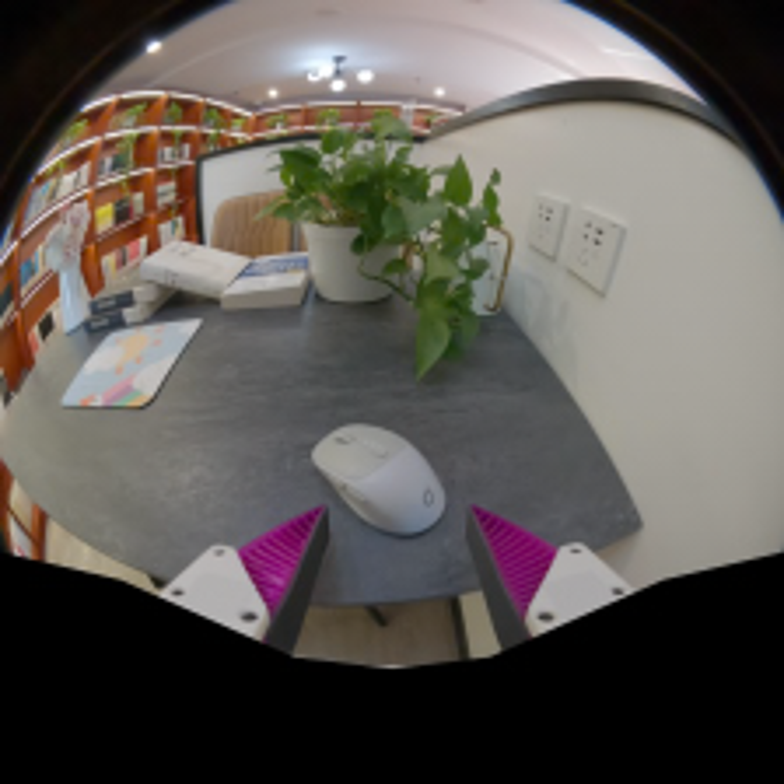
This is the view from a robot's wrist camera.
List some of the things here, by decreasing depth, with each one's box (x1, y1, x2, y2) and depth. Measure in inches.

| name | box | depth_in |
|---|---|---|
| book | [220, 252, 308, 308] | 18.0 |
| book | [140, 242, 248, 301] | 17.1 |
| white wall socket | [528, 196, 567, 259] | 13.4 |
| green potted plant | [259, 116, 504, 378] | 13.1 |
| white wall socket | [567, 206, 626, 294] | 10.0 |
| white computer mouse | [312, 424, 444, 536] | 7.6 |

